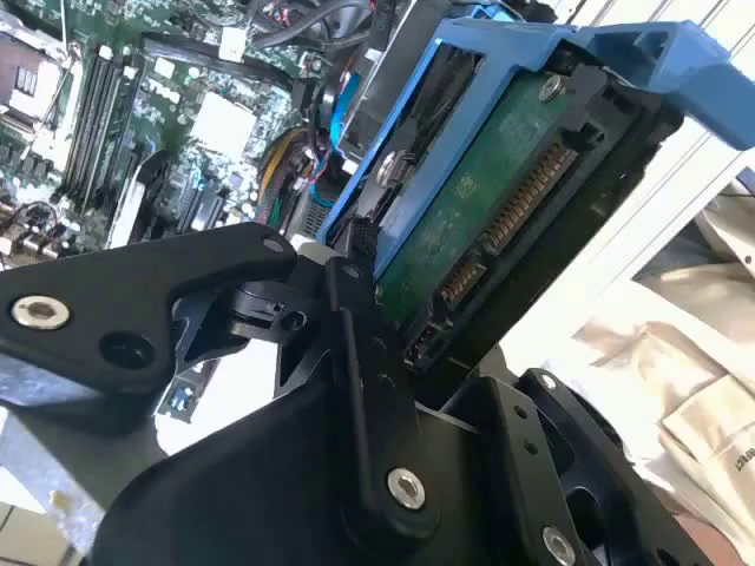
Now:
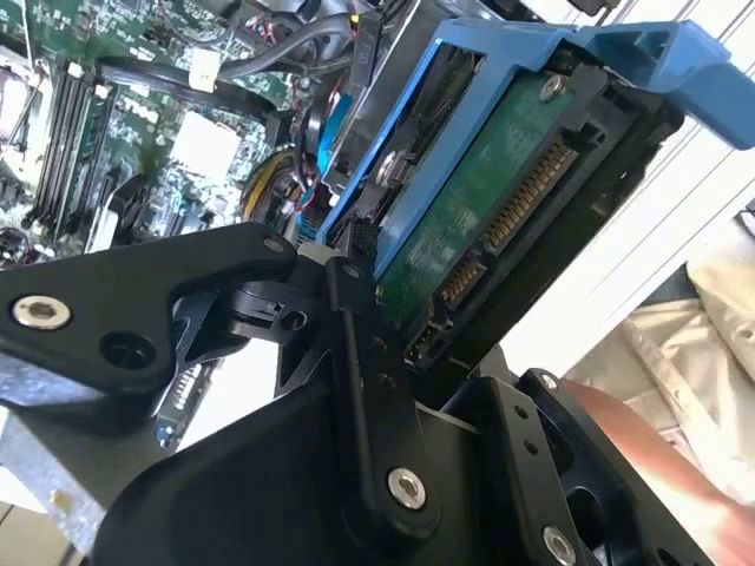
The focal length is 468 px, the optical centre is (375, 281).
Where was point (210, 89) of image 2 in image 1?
[239, 60]
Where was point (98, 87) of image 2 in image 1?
[126, 68]
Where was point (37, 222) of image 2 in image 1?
[65, 197]
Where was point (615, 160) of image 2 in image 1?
on the gripper
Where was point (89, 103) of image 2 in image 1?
[117, 83]
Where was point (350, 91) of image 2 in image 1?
[361, 70]
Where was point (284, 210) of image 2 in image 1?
[296, 187]
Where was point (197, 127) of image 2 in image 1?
[215, 108]
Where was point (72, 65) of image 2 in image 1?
[103, 48]
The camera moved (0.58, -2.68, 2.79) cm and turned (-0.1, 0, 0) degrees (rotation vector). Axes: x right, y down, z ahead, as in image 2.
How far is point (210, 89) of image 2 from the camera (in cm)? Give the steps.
Match in image 1: (239, 60)
Lens distortion: small
Corrected for the turn = (239, 60) rotated by (0.1, 0, 0) degrees = (239, 59)
Parallax in y = 59 - 89 = -30 px
Pixels from centre = 59 - 281 = -222 px
Depth = (focal length × move down - pixels from centre × move ahead) / parallax = (468 × (-2.68) - (-222) × 2.79) / (-30) = (-1254.24 - (-619.38)) / (-30) = -634.86 / (-30) = 21.2 cm
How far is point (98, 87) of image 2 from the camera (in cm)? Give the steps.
Match in image 1: (126, 68)
Lens distortion: small
Corrected for the turn = (126, 68) rotated by (0.1, 0, 0) degrees = (126, 67)
Parallax in x = 126 - 98 = 28 px
Pixels from centre = 126 - 375 = -249 px
Depth = (focal length × move right - pixels from centre × move ahead) / parallax = (468 × 0.58 - (-249) × 2.79) / 28 = (271.44 - (-694.71)) / 28 = 966.15 / 28 = 34.5 cm
